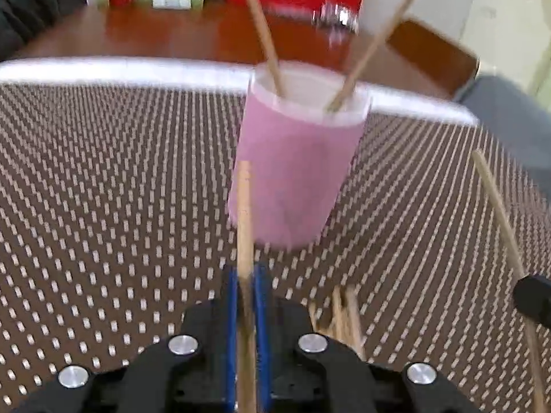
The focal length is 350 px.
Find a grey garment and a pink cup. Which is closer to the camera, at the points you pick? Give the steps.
Grey garment: pixel (535, 138), depth ≈ 49.2 cm
Pink cup: pixel (300, 151), depth ≈ 20.5 cm
Comparison: 20.5 < 49.2
Answer: pink cup
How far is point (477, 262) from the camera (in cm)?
26.7
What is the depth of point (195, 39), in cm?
59.5
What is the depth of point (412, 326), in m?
0.214
